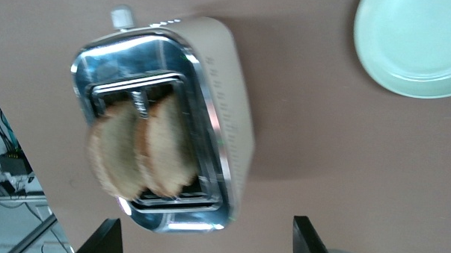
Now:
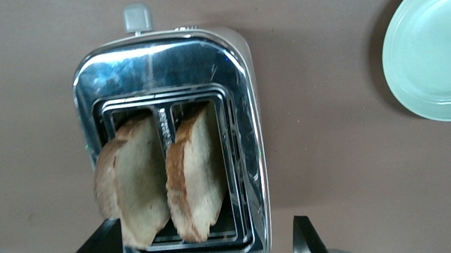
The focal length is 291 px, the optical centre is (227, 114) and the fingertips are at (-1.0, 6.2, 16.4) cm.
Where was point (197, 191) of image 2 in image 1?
[164, 157]
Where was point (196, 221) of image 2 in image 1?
[163, 180]
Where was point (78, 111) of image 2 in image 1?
[76, 94]
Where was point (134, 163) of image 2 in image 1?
[118, 135]
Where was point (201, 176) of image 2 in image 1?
[171, 145]
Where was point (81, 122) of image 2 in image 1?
[79, 102]
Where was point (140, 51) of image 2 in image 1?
[117, 47]
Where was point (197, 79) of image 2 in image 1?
[158, 67]
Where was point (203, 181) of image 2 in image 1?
[173, 149]
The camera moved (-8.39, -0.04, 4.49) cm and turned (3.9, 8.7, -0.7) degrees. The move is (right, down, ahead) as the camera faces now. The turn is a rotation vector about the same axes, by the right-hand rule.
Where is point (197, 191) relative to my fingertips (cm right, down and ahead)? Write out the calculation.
Same point in image 1: (164, 157)
Lens distortion: small
Without the rotation = (164, 157) rotated by (-3.9, -8.7, 0.7) degrees = (114, 179)
Parallax in x = 114 - 197 = -83 px
Pixels from centre = 114 - 227 = -113 px
Depth = (focal length × move right - pixels from centre × move ahead) / parallax = (291 × (-8.39) - (-113) × 4.49) / (-83) = (-2441.49 - (-507.37)) / (-83) = -1934.12 / (-83) = 23.3 cm
Right of the camera = (x - centre x) × depth / focal length = (197 - 227) × 23.3 / 291 = -2.4 cm
Down from the camera = (y - centre y) × depth / focal length = (191 - 114) × 23.3 / 291 = 6.2 cm
Offset = (right, down, depth) - fingertips = (-2.4, 6.2, 23.3) - (-1.0, 6.2, 16.4) = (-1.4, 0.0, 6.9) cm
Between the fingers? no
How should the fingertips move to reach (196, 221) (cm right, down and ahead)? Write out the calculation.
Same point in image 1: (163, 180)
Lens distortion: small
Without the rotation = (163, 180) rotated by (-3.9, -8.7, 0.7) degrees = (112, 204)
Parallax in x = 112 - 196 = -84 px
Pixels from centre = 112 - 227 = -115 px
Depth = (focal length × move right - pixels from centre × move ahead) / parallax = (291 × (-8.39) - (-115) × 4.49) / (-84) = (-2441.49 - (-516.35)) / (-84) = -1925.14 / (-84) = 22.9 cm
Right of the camera = (x - centre x) × depth / focal length = (196 - 227) × 22.9 / 291 = -2.4 cm
Down from the camera = (y - centre y) × depth / focal length = (221 - 114) × 22.9 / 291 = 8.4 cm
Offset = (right, down, depth) - fingertips = (-2.4, 8.4, 22.9) - (-1.0, 6.2, 16.4) = (-1.4, 2.2, 6.5) cm
Between the fingers? no
